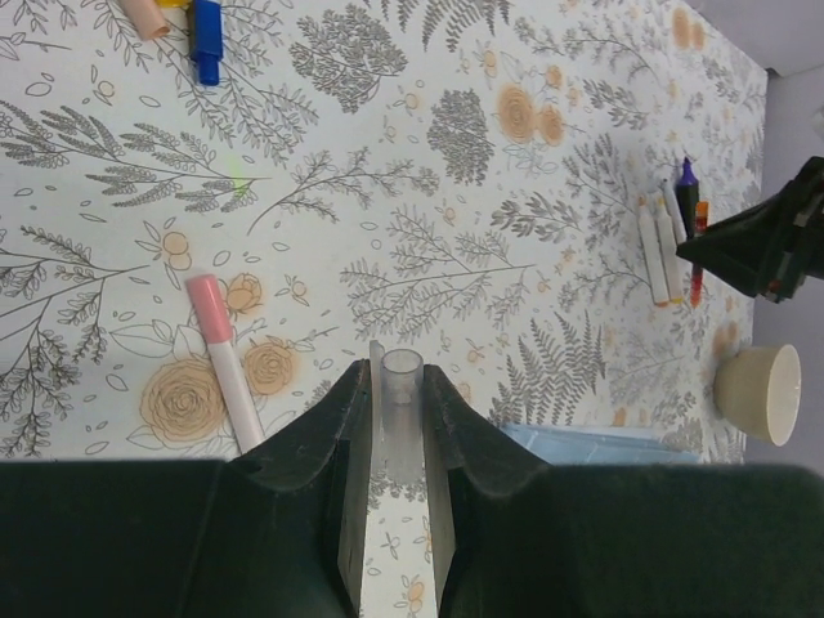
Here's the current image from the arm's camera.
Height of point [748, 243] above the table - 8.9 centimetres
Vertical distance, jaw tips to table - 12.3 centimetres
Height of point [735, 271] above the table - 7.5 centimetres
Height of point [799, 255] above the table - 12.7 centimetres
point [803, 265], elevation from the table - 12.8 centimetres
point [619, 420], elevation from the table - 0.0 centimetres
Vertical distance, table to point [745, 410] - 3.9 centimetres
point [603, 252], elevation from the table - 0.0 centimetres
